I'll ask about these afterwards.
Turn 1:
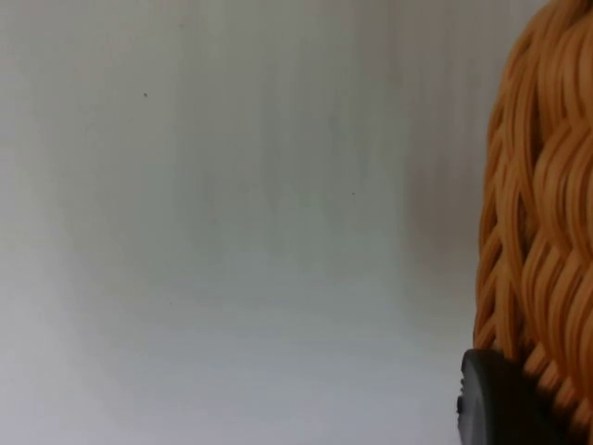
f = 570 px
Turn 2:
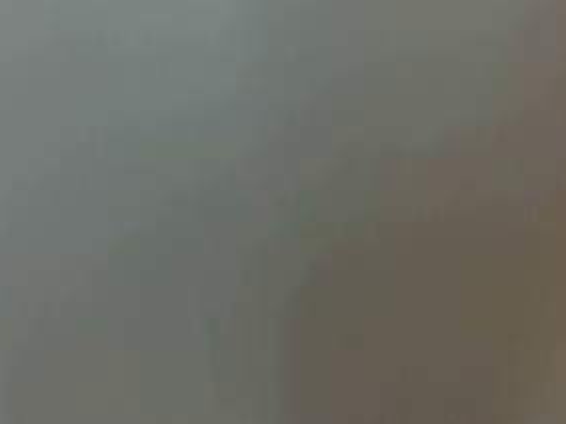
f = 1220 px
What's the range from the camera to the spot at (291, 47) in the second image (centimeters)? 13 centimeters
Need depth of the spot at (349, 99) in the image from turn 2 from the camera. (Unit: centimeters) 13 centimeters
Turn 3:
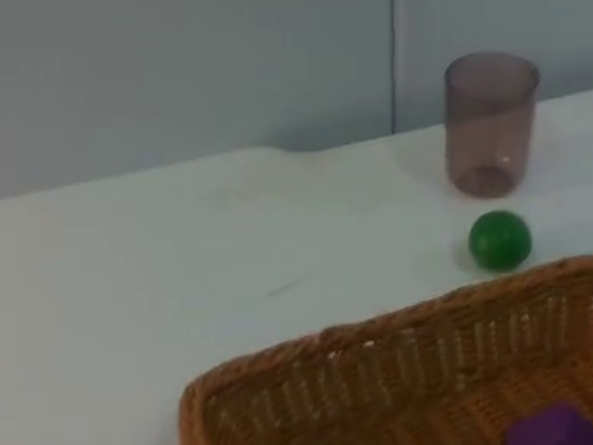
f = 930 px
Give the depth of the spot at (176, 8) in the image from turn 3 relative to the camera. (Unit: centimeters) 75 centimeters
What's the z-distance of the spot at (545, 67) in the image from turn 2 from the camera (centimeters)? 14 centimeters
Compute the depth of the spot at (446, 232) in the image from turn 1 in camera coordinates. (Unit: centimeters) 26 centimeters
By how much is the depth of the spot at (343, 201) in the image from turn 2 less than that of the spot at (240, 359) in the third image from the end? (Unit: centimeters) 10 centimeters
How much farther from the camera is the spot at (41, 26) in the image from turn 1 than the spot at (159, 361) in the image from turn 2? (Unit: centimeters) 5 centimeters
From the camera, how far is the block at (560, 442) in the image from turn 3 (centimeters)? 51 centimeters
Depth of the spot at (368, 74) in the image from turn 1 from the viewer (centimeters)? 23 centimeters
